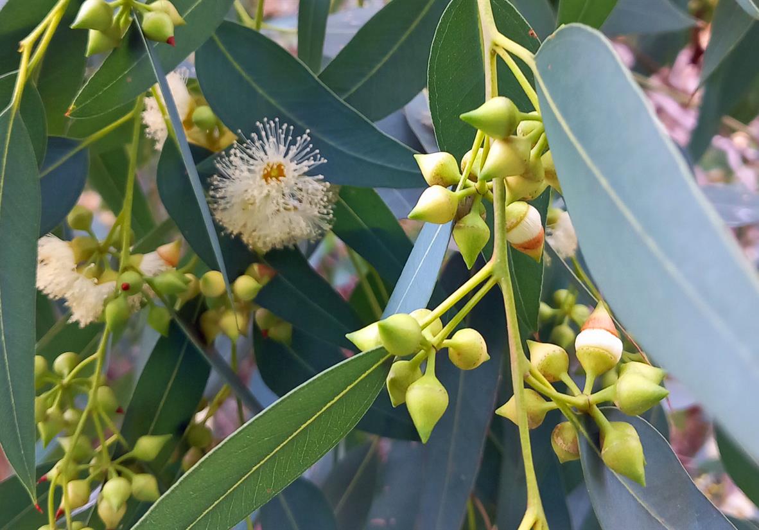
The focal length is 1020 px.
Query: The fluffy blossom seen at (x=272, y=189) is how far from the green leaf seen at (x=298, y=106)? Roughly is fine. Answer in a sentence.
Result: distance from the green leaf seen at (x=298, y=106) to the fluffy blossom seen at (x=272, y=189) is roughly 21 mm
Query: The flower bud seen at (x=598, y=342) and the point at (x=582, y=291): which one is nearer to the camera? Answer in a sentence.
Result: For the flower bud seen at (x=598, y=342) versus the point at (x=582, y=291), closer to the camera is the flower bud seen at (x=598, y=342).
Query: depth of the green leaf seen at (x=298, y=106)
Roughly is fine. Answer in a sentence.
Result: The photo places the green leaf seen at (x=298, y=106) at a depth of 240 mm.
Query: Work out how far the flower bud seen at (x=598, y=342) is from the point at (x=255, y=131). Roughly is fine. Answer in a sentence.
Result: The actual distance between the flower bud seen at (x=598, y=342) and the point at (x=255, y=131) is close to 105 mm.
